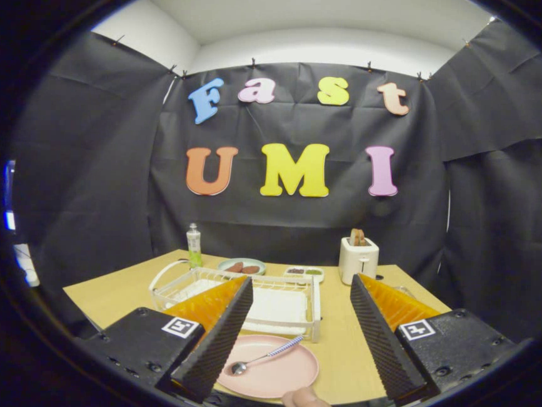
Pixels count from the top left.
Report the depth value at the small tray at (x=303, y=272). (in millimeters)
About 752 millimeters.
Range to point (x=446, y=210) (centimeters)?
About 78.5 centimeters.
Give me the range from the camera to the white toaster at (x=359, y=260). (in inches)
About 23.9 inches.
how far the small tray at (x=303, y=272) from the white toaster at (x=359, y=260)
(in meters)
About 0.241 meters.
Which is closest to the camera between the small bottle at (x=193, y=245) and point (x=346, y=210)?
The small bottle at (x=193, y=245).
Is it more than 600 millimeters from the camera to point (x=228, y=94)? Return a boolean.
True
